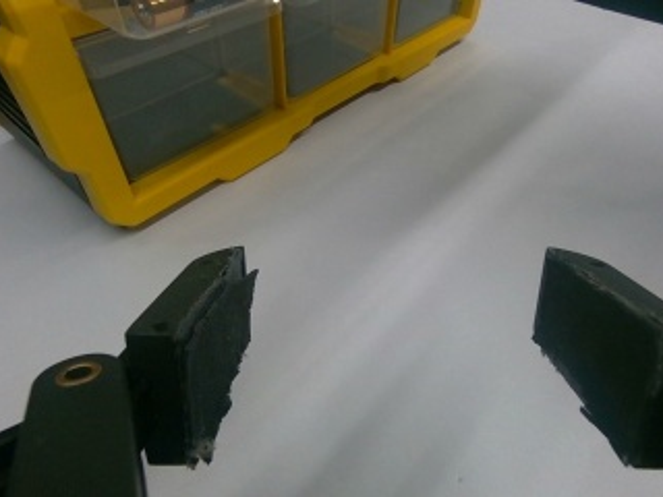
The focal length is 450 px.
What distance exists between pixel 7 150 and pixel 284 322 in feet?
0.787

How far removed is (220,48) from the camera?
252mm

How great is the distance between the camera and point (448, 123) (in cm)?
35.3

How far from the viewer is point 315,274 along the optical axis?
0.824 ft

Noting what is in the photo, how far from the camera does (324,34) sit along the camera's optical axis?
12.25 inches

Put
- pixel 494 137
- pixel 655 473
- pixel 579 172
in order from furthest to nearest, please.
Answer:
pixel 494 137
pixel 579 172
pixel 655 473

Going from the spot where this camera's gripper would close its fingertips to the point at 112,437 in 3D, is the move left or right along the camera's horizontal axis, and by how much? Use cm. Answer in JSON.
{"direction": "left", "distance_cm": 4.1}

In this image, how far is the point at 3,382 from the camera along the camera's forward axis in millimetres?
207

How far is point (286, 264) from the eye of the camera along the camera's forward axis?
25.5 cm

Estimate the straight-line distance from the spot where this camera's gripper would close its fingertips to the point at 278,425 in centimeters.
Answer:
11.6

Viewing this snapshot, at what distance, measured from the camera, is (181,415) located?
7.0cm

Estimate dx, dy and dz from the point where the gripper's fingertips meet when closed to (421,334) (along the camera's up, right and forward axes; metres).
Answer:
(-0.037, 0.030, 0.115)

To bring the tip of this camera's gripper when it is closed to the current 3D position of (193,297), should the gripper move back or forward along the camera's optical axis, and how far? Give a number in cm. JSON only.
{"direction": "back", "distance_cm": 3.4}

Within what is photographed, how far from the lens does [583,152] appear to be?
1.090ft

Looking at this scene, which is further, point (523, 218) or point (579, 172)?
point (579, 172)

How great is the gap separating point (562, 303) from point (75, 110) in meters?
0.206

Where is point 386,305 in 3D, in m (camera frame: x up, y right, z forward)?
(-0.030, 0.029, 0.238)

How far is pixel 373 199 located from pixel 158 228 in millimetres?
134

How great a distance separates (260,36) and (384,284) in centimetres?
16.4

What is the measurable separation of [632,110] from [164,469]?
0.434 m

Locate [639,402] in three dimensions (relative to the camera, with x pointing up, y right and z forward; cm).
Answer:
(-2.5, 5.1, 7.1)

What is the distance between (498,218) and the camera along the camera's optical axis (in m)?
0.283

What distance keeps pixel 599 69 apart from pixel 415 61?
7.47 inches

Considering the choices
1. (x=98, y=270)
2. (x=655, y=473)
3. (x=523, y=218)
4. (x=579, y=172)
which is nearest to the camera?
(x=655, y=473)

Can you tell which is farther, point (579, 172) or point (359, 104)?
point (359, 104)

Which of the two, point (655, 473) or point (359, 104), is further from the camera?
point (359, 104)

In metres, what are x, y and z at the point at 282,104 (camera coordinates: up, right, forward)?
(0.099, -0.033, 0.308)
